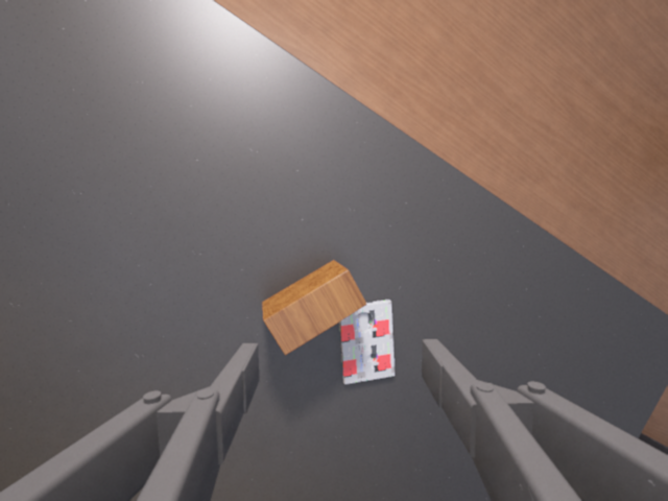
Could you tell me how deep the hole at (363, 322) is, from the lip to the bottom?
Roughly 0.6 centimetres.

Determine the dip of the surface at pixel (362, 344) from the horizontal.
Roughly 0 deg.

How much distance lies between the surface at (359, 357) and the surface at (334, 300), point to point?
Roughly 13.9 centimetres.

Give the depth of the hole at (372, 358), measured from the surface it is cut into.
Roughly 0.4 centimetres.

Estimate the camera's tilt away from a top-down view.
Roughly 14 deg.

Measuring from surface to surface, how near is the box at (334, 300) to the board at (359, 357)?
Roughly 1.2 centimetres.

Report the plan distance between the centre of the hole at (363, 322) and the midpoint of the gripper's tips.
Roughly 14.9 centimetres.

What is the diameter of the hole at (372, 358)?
Roughly 1.5 centimetres.

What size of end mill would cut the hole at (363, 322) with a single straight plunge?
Roughly 3.1 centimetres.

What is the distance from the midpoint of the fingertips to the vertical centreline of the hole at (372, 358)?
Roughly 19.8 centimetres.

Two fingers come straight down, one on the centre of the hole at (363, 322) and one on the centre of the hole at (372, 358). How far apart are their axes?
Roughly 5.7 centimetres.

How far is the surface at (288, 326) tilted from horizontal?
Roughly 0 deg.

